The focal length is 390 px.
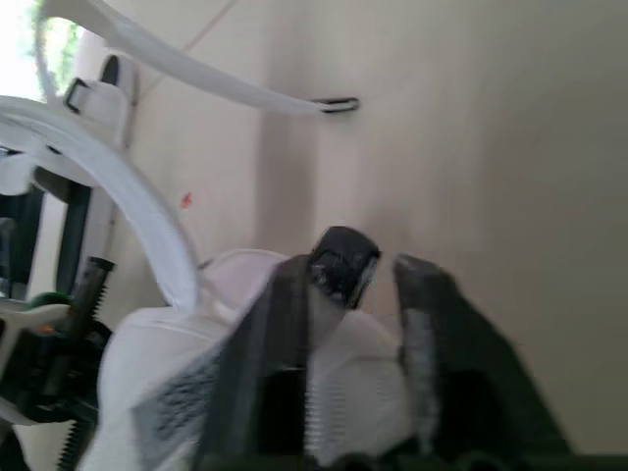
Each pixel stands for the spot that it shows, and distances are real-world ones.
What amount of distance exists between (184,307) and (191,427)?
0.04 meters

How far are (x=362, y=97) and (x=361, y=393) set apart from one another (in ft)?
0.38

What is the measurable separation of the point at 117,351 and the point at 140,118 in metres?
0.32

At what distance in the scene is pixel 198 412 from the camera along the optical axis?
0.239ft

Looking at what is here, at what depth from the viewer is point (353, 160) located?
15.4cm

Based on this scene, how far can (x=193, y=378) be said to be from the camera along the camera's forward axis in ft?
0.26

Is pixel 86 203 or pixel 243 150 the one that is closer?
pixel 243 150

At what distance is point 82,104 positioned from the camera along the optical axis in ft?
1.17

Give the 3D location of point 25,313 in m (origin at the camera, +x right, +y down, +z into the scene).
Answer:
(-0.146, 0.038, 0.191)

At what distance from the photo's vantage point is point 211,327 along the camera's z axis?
0.340ft

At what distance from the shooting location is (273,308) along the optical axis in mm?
74

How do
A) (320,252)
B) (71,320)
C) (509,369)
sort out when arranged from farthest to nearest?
1. (71,320)
2. (320,252)
3. (509,369)

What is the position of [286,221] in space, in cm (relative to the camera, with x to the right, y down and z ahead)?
(-1.3, -0.8, 17.8)

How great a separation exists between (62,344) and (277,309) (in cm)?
17.4

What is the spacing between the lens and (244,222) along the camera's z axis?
201 mm

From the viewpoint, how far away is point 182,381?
0.08 m

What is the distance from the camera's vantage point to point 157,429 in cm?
7.3

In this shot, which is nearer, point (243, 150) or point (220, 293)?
point (220, 293)

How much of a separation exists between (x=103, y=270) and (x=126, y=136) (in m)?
0.23

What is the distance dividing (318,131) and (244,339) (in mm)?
123

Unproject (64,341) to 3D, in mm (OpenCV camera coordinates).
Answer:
(-127, 53, 193)

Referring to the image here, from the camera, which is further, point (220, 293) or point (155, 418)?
point (220, 293)

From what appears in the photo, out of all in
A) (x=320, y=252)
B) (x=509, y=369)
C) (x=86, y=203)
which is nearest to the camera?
(x=509, y=369)
